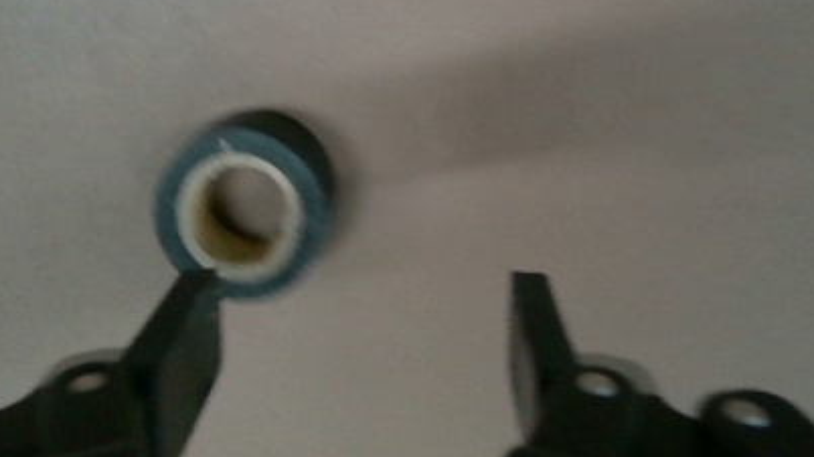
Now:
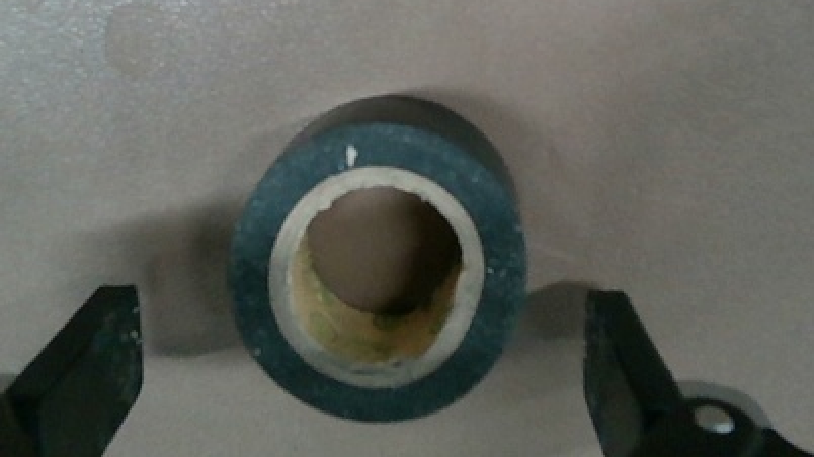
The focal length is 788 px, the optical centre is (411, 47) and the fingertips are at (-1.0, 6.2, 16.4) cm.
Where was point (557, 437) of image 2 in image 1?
[359, 325]
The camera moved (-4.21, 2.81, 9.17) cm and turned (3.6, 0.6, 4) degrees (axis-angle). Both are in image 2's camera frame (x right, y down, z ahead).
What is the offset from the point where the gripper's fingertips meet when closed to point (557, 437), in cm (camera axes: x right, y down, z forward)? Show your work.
Same point in image 1: (359, 325)
Lens distortion: small
With the camera's turn undone = (359, 325) rotated by (-3.6, -0.6, -4) degrees = (371, 386)
Shift in x = 371 - 557 = -186 px
Pixels from centre = 371 - 411 = -40 px
Depth = (focal length × move right - pixels from centre × move ahead) / shift = (788 × (-4.21) - (-40) × 9.17) / (-186) = (-3317.48 - (-366.8)) / (-186) = -2950.68 / (-186) = 15.9 cm
Right of the camera = (x - centre x) × depth / focal length = (557 - 411) × 15.9 / 788 = 2.9 cm
Down from the camera = (y - centre y) × depth / focal length = (437 - 47) × 15.9 / 788 = 7.9 cm
Offset = (right, down, depth) - fingertips = (2.9, 7.9, 15.9) - (-1.0, 6.2, 16.4) = (3.9, 1.7, -0.5) cm
Between the fingers? maybe
